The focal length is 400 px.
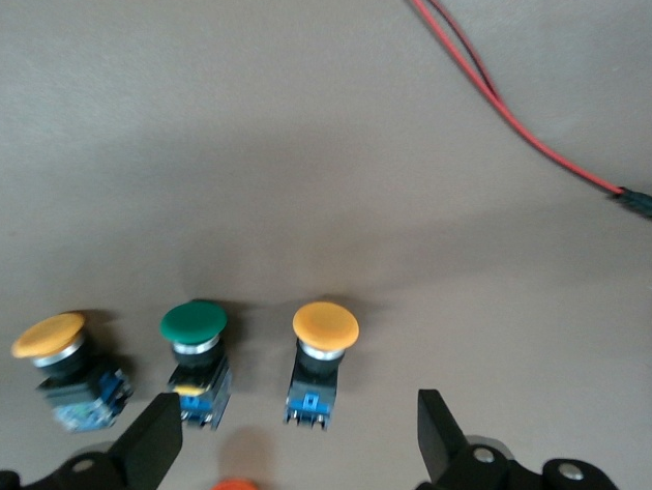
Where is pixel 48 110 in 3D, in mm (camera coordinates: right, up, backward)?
(-150, 73, -216)

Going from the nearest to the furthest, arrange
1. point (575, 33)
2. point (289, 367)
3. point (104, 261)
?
point (575, 33) < point (104, 261) < point (289, 367)

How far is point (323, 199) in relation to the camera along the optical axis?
22.8 cm

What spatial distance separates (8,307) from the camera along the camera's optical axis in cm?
27.0

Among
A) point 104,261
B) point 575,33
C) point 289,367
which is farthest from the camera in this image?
point 289,367

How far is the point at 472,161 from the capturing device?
21.5 cm

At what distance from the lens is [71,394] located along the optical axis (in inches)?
10.24

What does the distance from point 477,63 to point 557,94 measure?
1.73 inches

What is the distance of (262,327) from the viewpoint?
0.266m

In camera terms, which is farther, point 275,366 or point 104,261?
point 275,366

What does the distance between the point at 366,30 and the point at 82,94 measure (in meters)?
0.152

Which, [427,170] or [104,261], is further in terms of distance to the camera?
[104,261]

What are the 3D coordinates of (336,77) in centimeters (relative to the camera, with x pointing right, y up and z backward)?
(0.5, 8.5, -20.2)

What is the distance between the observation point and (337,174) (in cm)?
22.2

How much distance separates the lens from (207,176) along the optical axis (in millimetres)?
226

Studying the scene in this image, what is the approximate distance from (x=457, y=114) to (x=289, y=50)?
0.091 m

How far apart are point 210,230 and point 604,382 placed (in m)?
0.278

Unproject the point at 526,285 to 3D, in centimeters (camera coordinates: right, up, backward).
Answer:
(12.2, -2.5, -24.2)

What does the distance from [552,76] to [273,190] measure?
0.154m

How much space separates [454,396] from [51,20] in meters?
0.323

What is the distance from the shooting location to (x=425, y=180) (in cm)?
22.1

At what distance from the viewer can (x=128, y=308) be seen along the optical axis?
26.5cm

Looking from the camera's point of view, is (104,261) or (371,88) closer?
(371,88)
